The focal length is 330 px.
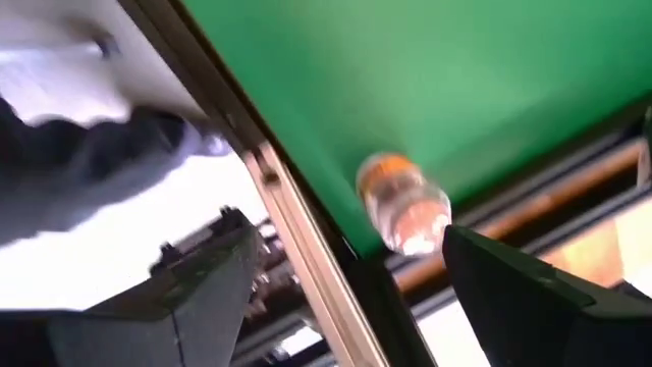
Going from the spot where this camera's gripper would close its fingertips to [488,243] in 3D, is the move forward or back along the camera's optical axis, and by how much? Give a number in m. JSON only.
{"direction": "back", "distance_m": 0.025}

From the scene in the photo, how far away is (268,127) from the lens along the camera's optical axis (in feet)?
0.654

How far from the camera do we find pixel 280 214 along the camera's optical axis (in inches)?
7.79

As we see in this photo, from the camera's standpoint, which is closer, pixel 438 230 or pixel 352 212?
pixel 438 230

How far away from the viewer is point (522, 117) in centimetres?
21.6

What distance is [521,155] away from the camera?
0.745 feet

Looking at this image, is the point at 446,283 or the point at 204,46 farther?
the point at 446,283

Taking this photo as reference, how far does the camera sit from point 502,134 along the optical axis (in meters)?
0.219

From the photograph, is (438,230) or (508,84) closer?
(438,230)

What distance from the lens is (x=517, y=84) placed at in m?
0.206

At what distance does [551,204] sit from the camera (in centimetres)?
23.6

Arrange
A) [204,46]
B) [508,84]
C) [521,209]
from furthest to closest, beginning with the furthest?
1. [521,209]
2. [508,84]
3. [204,46]

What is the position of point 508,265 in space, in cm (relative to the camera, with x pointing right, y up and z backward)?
(4.0, -1.8, -7.2)

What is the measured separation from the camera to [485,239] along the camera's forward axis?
3.42 inches

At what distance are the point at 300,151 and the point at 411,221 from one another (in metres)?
0.080

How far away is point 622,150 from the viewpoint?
0.219 metres

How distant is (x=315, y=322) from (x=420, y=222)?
0.117 m

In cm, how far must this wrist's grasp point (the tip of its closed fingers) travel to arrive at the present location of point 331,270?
9.0

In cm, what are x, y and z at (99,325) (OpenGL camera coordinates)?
(-2.5, -1.6, -3.6)

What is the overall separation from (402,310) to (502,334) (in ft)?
0.508

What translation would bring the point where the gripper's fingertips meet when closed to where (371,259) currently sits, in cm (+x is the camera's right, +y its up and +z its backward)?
(2.2, -3.8, -13.2)

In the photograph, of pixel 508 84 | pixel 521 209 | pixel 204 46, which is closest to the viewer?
pixel 204 46

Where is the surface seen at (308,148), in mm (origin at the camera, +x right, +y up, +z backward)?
(-12, 22, -208)

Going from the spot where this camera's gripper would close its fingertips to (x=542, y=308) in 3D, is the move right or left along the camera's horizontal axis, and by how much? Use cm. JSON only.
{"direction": "right", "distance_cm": 3.1}

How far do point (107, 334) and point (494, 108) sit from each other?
0.749 ft

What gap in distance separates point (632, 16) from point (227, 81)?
243 millimetres

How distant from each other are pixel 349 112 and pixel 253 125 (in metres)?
0.059
